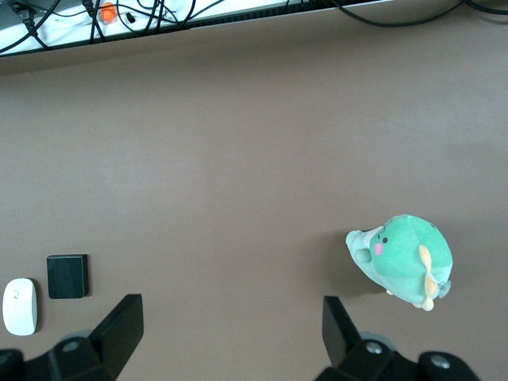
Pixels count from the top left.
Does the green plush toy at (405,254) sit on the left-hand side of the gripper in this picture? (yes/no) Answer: no
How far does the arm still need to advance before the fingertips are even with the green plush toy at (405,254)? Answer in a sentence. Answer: The axial distance from the jaws to the green plush toy at (405,254) is 23.9cm.
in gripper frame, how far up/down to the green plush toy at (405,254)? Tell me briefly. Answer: Shift 5.2cm down.
